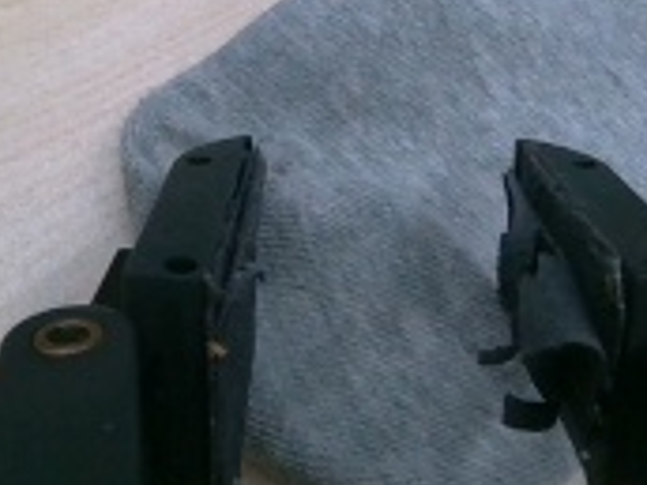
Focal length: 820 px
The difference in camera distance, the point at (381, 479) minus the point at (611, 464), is 3.6 cm.
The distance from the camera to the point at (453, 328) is 10.6 cm.
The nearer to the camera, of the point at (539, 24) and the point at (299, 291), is the point at (299, 291).
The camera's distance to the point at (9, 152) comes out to 11.7 cm.
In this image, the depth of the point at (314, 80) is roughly 11.6 cm.
